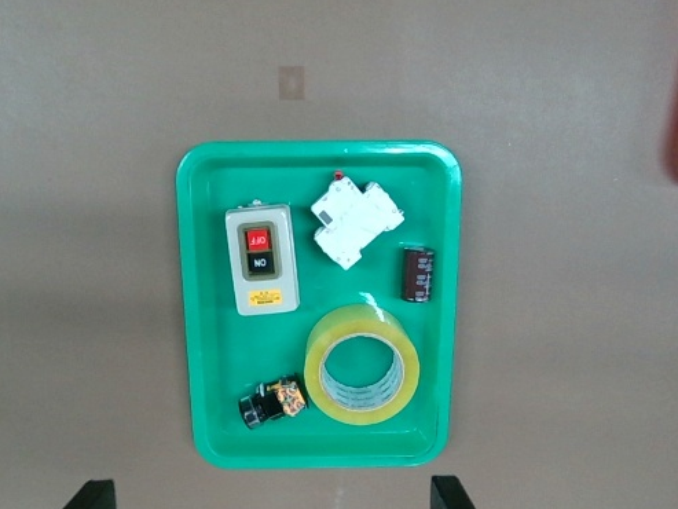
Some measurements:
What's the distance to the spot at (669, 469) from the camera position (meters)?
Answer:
roughly 0.597 meters
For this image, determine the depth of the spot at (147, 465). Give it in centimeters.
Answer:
roughly 56.3 centimeters
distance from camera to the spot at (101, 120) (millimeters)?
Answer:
roughly 496 millimeters
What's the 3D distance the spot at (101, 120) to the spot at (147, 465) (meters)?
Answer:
roughly 0.366 meters
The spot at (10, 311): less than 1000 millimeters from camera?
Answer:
yes
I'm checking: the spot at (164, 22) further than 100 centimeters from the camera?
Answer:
no
